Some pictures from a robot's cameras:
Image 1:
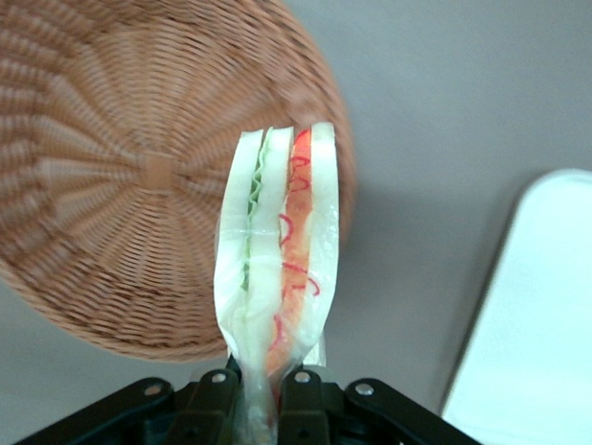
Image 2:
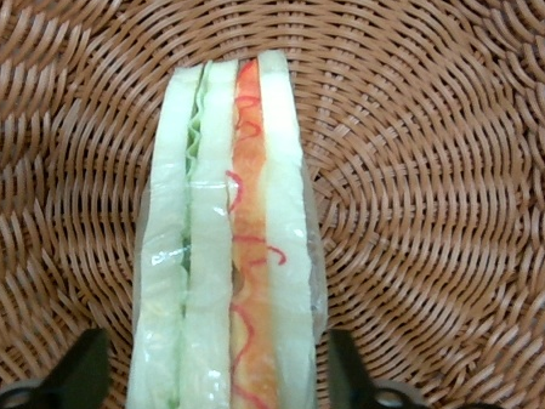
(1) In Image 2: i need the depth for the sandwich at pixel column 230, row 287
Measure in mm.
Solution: 129 mm
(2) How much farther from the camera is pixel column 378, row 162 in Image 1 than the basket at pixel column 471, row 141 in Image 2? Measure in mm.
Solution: 87 mm
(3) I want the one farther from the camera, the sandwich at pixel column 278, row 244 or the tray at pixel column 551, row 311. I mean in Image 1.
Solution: The tray
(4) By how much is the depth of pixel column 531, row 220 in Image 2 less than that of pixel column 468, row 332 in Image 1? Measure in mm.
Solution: 110 mm
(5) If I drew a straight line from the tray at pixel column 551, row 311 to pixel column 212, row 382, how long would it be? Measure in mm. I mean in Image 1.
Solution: 316 mm
